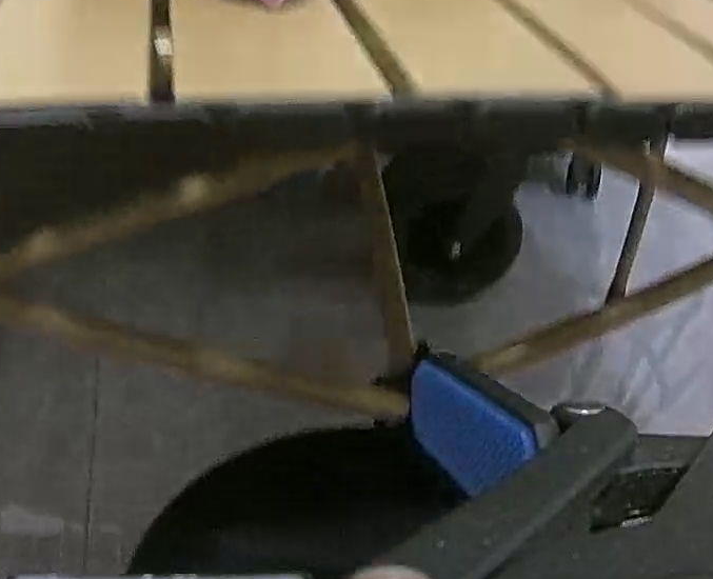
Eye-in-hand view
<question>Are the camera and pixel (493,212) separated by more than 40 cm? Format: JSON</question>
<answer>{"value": true}</answer>
